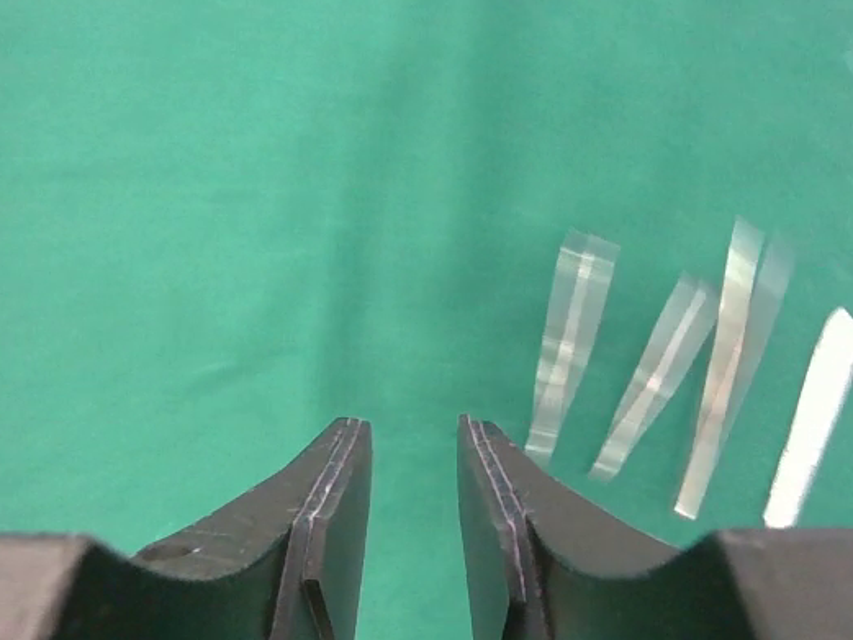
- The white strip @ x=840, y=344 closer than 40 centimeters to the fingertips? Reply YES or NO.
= YES
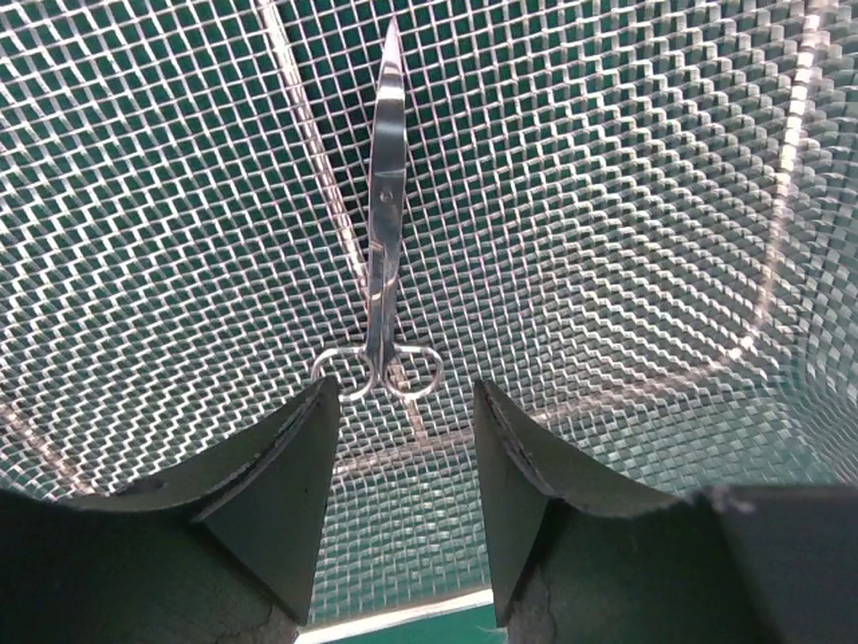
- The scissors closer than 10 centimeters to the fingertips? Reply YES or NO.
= YES
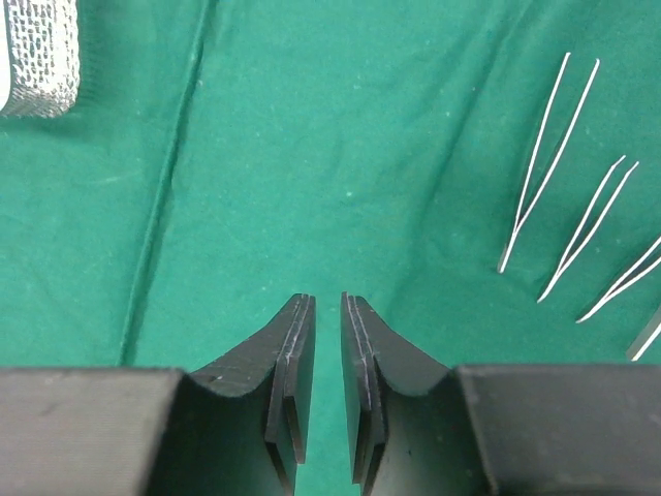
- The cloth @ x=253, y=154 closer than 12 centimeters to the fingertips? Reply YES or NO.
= NO
